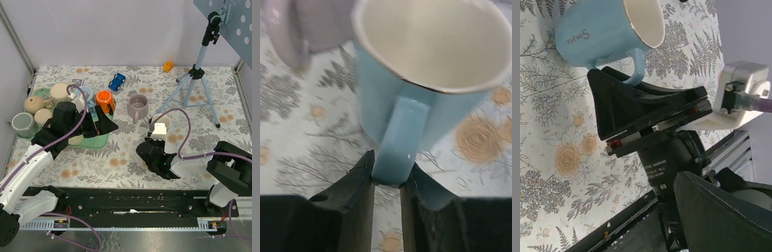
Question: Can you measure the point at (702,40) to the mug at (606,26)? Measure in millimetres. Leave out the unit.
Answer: 400

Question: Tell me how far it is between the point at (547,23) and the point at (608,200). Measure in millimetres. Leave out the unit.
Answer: 252

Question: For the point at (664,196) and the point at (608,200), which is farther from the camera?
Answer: point at (608,200)

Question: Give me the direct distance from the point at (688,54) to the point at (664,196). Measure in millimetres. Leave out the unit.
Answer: 390

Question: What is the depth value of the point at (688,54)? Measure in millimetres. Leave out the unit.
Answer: 641

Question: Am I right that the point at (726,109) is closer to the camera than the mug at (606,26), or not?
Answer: yes

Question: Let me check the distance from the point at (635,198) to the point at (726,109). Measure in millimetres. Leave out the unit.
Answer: 279

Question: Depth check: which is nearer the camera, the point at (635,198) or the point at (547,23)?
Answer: point at (547,23)

